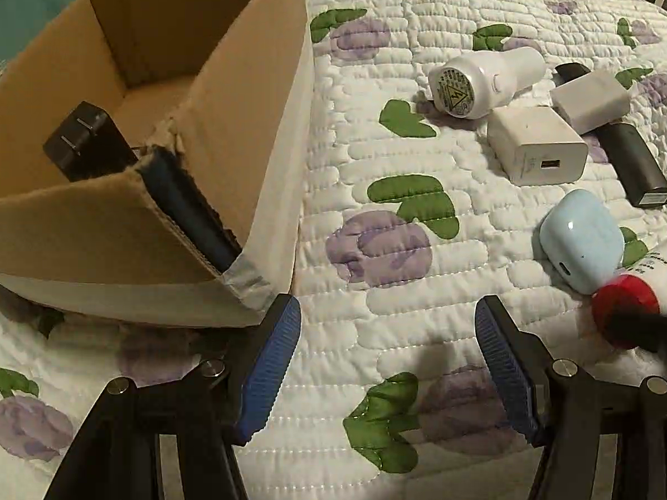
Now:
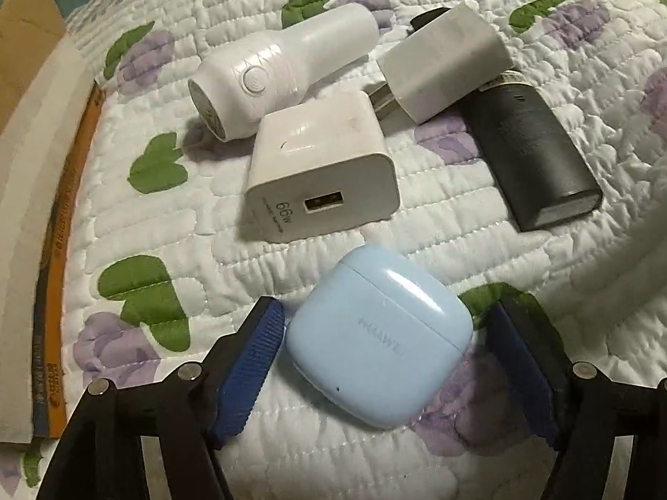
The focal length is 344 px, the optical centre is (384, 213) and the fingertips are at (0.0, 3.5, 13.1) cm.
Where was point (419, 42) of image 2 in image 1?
[580, 86]
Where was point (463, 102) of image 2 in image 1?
[599, 129]
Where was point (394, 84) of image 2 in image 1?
[569, 109]
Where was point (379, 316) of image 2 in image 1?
[600, 224]
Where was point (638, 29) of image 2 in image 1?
out of view
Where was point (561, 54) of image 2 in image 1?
[648, 110]
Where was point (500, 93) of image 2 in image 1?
[620, 128]
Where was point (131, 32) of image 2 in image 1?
[339, 10]
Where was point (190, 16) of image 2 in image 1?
[402, 17]
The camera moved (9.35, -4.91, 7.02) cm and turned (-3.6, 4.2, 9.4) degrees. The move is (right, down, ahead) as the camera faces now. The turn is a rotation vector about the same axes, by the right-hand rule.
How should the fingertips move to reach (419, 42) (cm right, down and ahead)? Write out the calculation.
Same point in image 1: (580, 86)
Lens distortion: too large to triangulate
Depth ≈ 14.1 cm
Right of the camera ≈ 1.6 cm
Down from the camera ≈ -7.7 cm
From the fingertips = (right, down, depth) − fingertips = (1.6, -7.7, 14.1) − (0.0, 3.5, 13.1) = (1.6, -11.2, 1.0) cm
Between the fingers? no
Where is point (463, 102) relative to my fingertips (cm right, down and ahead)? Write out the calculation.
Same point in image 1: (599, 129)
Lens distortion: too large to triangulate
Depth ≈ 14.8 cm
Right of the camera ≈ 3.6 cm
Down from the camera ≈ -5.1 cm
From the fingertips = (right, down, depth) − fingertips = (3.6, -5.1, 14.8) − (0.0, 3.5, 13.1) = (3.6, -8.6, 1.7) cm
Between the fingers? no
